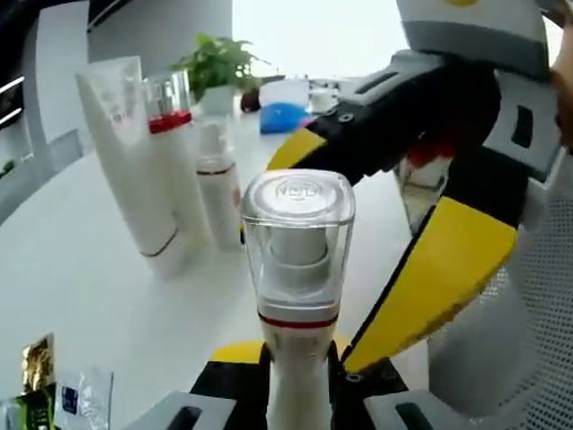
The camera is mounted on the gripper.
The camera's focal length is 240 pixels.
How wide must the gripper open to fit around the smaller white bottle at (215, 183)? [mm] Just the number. 32
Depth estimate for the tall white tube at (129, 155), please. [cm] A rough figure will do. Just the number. 12
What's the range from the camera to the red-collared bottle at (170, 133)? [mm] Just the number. 150
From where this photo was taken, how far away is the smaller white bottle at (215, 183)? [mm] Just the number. 168
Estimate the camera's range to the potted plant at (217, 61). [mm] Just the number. 653
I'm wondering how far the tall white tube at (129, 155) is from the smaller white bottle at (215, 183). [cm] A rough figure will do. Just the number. 7
